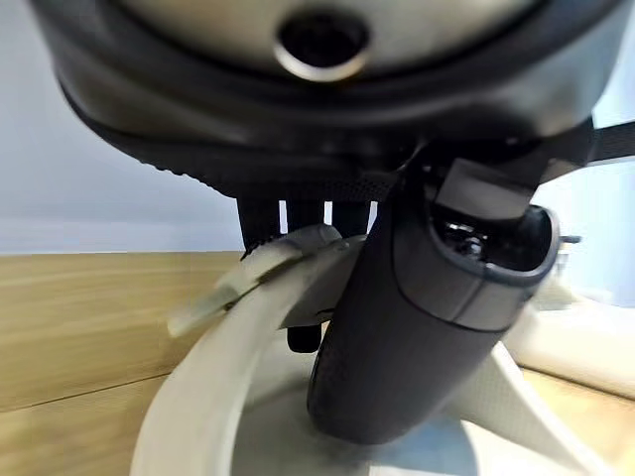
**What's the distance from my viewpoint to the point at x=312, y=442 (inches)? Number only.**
4.1

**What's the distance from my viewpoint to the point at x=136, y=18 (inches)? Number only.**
1.5

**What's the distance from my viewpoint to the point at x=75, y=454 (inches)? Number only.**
4.8

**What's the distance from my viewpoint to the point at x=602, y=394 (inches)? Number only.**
6.0

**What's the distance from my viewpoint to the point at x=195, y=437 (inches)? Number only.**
2.6

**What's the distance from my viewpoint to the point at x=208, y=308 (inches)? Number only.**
3.5

